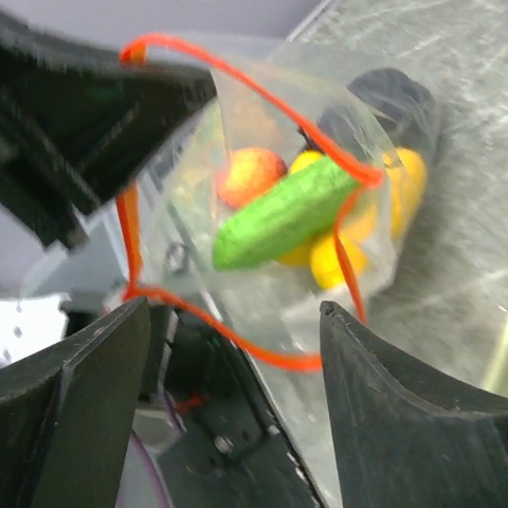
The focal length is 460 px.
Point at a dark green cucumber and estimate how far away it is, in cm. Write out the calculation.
Location: (292, 212)
Edge pixels: (267, 192), (298, 245)
Size in the image = √((298 − 267)² + (245 − 192)²) = 61 px
Actual size ≈ 4.2 cm
Distance = focal length × actual size ÷ size in the image = 460 × 4.2 ÷ 61 = 31.7 cm
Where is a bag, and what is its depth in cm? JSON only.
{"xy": [270, 233], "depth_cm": 30.8}
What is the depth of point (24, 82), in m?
0.159
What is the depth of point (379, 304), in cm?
36.8
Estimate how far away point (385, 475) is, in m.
0.076
